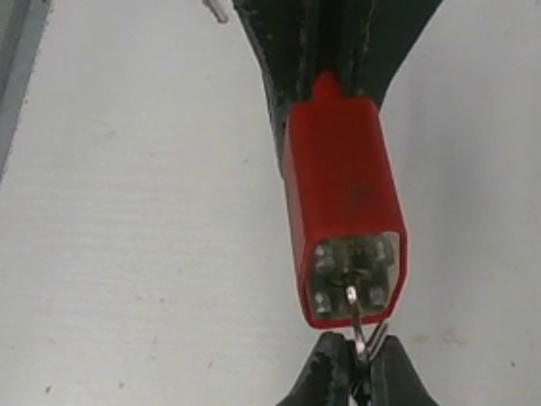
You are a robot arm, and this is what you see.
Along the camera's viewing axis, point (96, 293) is 13 in out.
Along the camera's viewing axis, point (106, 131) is 14 in out.
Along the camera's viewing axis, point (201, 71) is 14 in out.
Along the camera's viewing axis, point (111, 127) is 14 in out.
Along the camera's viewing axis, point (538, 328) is 12 in out.
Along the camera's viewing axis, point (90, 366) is 12 in out.
